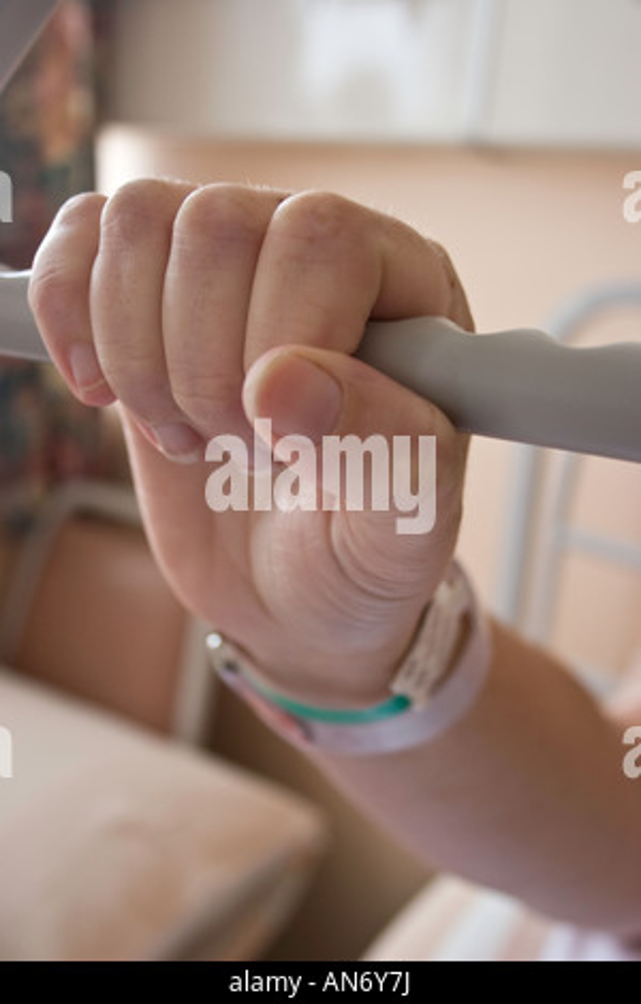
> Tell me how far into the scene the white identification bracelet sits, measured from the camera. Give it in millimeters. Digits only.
330
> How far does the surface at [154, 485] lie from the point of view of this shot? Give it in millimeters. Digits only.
316
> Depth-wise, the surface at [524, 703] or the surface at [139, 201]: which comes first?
surface at [139, 201]
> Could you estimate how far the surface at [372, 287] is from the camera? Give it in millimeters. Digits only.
230
